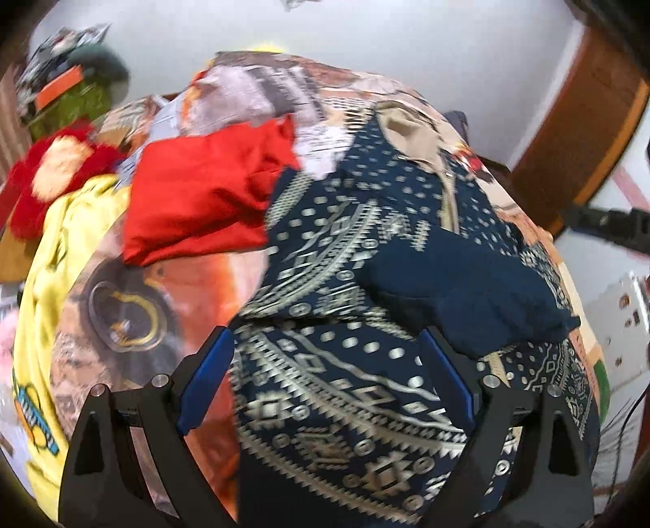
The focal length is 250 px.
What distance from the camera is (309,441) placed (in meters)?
0.150

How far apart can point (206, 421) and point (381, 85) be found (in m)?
0.819

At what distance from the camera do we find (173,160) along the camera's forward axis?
28.7cm

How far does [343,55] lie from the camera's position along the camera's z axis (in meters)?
1.013

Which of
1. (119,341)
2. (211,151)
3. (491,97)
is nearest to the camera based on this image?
(119,341)

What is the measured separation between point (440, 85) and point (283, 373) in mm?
1727

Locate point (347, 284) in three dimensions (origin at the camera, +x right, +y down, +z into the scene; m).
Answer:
(0.019, 0.020, 0.225)

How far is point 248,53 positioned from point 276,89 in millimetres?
178

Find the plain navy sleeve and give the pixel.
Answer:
[467, 280]

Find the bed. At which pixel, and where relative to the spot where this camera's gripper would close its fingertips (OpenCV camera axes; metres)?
(134, 309), offset (-0.191, 0.013, 0.061)

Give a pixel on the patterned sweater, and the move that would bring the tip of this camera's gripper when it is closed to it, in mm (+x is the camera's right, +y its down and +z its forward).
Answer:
(345, 406), offset (14, 71, 29)

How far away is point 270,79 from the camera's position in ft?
1.443

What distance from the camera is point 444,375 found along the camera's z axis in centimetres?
8.0

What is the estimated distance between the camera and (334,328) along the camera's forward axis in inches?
7.92

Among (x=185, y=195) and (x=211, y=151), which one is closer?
(x=185, y=195)

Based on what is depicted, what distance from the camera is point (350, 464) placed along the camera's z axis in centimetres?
12.8

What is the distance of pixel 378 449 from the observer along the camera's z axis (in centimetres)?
13.0

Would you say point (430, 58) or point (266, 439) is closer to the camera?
point (266, 439)

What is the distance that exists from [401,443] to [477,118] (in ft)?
6.582

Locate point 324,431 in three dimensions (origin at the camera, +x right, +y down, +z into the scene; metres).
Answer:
(-0.001, 0.124, 0.153)
